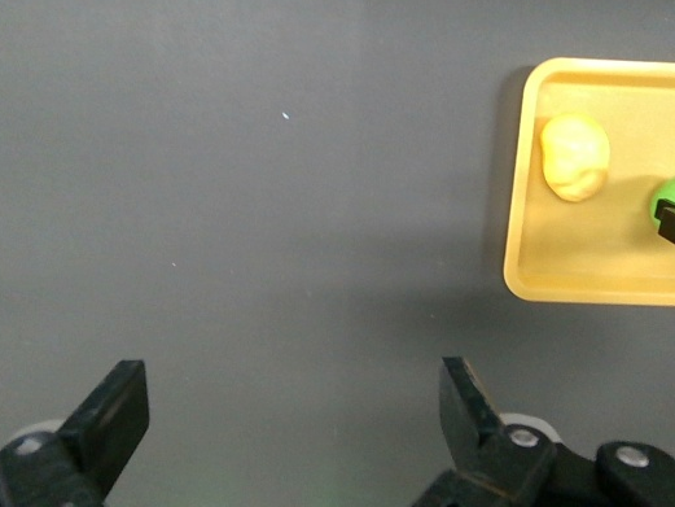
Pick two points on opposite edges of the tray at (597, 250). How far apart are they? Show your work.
Physical span ≈ 26.2 cm
Edges: (619, 302), (628, 62)
Span in pixels = √((628 - 619)² + (302 - 62)²) = 240 px
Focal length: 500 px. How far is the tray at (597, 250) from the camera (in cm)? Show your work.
Distance from the camera = focal length × physical span / span in pixels = 500 × 26.2 / 240 = 54.6 cm
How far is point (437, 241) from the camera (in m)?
0.579
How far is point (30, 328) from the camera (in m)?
0.599
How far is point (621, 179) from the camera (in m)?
0.561
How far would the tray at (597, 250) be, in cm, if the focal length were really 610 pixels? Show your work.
Distance from the camera = focal length × physical span / span in pixels = 610 × 26.2 / 240 = 66.6 cm
